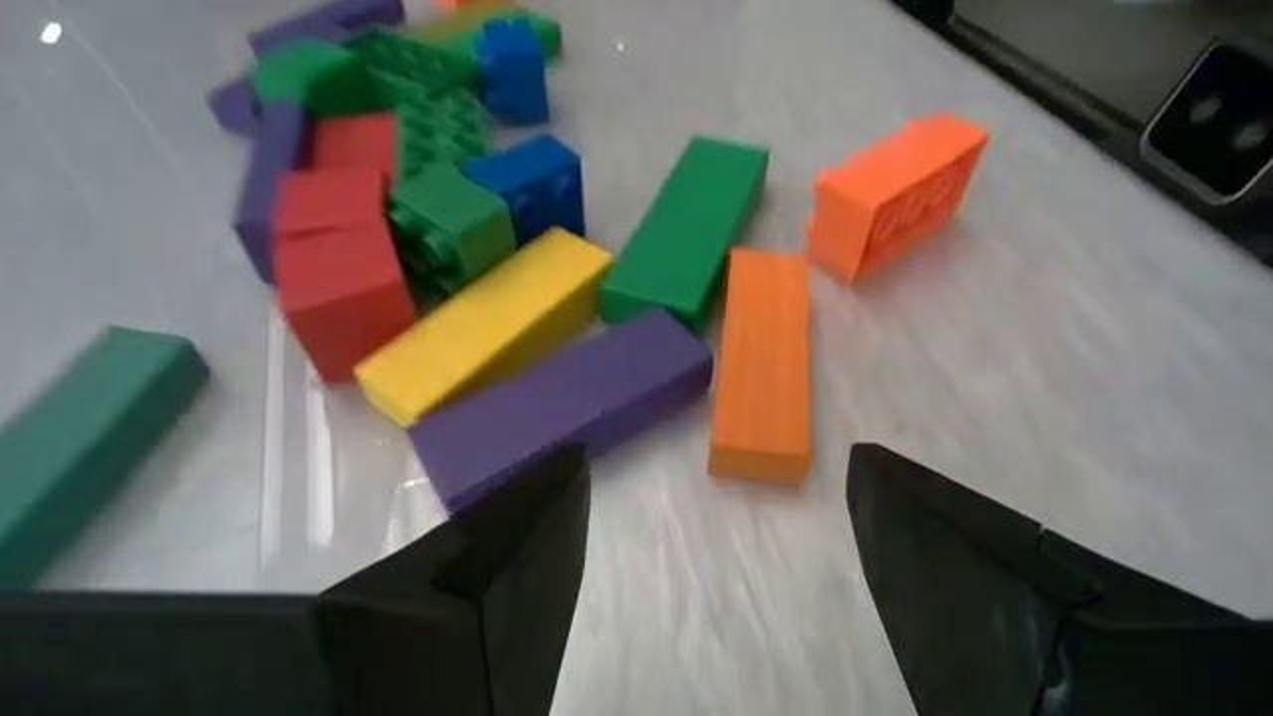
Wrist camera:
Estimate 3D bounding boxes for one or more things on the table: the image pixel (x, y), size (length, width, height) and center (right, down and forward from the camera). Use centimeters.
orange block: [762, 398], [7.2, 2.4, 1.6], [3.4, 0.2, 17.7] cm

